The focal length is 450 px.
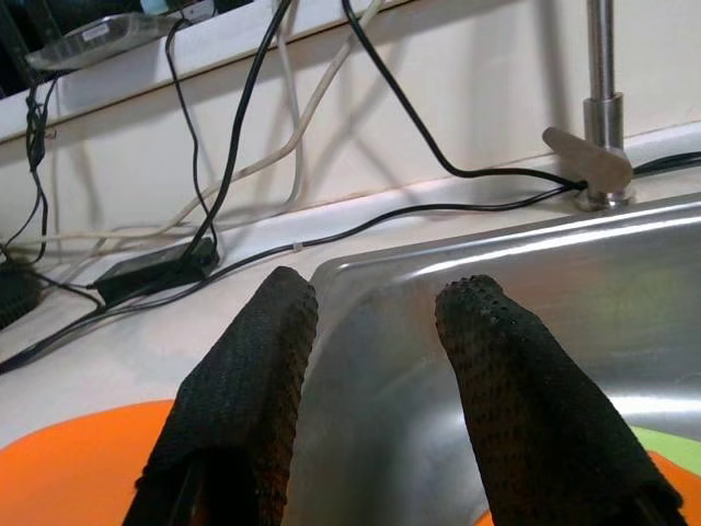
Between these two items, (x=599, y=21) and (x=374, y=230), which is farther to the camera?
(x=374, y=230)

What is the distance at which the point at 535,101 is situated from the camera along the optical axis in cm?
38.9

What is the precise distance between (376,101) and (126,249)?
1.145 feet

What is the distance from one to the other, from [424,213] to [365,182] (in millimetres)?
69

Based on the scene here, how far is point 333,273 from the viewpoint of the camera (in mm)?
389

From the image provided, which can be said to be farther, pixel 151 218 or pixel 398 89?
pixel 151 218

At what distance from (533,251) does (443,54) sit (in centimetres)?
19.0

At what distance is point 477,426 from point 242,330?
48 millimetres

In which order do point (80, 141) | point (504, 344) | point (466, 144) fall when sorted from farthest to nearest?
1. point (80, 141)
2. point (466, 144)
3. point (504, 344)

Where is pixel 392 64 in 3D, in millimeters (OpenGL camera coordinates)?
(39, 175, -394)

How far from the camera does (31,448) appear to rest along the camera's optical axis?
236 mm

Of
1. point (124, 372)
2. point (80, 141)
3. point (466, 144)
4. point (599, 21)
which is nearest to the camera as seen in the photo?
point (599, 21)

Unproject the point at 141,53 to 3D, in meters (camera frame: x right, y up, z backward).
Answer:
(-0.194, 0.190, -0.405)

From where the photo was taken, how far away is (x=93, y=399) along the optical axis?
12.73 inches

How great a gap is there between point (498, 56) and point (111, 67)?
1.188 feet

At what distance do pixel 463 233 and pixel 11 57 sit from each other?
1.790ft

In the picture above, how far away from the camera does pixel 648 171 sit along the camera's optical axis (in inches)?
14.95

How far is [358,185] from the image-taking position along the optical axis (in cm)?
45.8

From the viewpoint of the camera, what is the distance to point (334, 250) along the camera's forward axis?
0.443 m

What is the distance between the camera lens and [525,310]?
8.1 cm

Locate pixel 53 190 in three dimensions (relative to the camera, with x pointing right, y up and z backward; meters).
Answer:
(-0.362, 0.081, -0.528)

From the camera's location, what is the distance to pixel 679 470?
268 millimetres

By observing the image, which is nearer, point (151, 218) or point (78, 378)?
point (78, 378)
